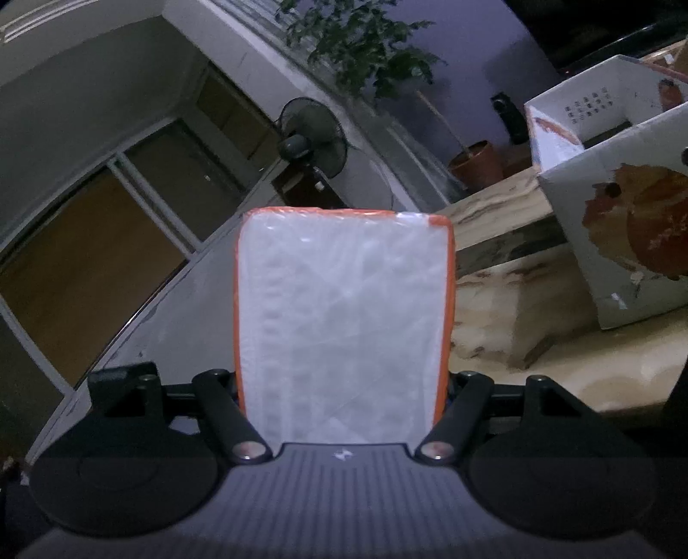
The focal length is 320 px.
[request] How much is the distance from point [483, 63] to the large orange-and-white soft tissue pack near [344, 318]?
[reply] Somewhere around 1.71 m.
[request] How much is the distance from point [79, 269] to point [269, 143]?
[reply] Somewhere around 1.99 m.
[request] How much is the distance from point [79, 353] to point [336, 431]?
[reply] Somewhere around 2.72 m.
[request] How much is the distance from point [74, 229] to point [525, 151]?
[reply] Somewhere around 3.18 m.
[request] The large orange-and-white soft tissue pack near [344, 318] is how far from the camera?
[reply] Estimated at 0.09 m.
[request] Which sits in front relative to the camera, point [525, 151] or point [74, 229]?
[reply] Point [525, 151] is nearer the lens.
